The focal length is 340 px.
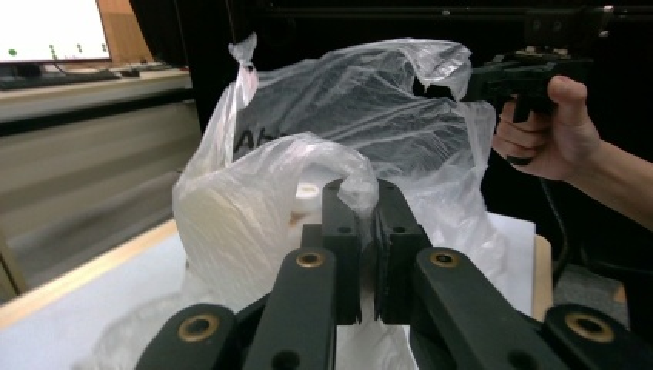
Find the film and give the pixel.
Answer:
(339, 165)

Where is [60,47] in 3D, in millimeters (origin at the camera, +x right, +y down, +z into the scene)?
(-1252, -651, 1562)

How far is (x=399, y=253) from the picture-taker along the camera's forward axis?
3.12 inches

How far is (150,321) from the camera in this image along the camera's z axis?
38.0cm

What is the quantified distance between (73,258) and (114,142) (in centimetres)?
57.6

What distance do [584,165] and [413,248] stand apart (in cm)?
36.9

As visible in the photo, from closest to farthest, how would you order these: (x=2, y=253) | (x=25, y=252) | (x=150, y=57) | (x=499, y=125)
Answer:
(x=499, y=125) < (x=2, y=253) < (x=25, y=252) < (x=150, y=57)

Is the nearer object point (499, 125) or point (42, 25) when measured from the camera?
point (499, 125)

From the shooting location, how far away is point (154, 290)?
424 millimetres

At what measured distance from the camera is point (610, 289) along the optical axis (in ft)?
4.505

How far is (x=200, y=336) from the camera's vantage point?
0.055 metres

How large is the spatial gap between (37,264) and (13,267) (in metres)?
0.213

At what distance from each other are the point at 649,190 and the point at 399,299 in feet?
1.417

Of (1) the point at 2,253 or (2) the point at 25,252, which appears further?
(2) the point at 25,252

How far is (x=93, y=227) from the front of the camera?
176.2cm

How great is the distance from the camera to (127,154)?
5.294 ft

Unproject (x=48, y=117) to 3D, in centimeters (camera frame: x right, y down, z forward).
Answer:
(-81.7, -19.8, 97.3)

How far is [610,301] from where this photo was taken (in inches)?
51.86

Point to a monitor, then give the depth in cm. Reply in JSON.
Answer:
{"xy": [50, 30], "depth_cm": 151.2}
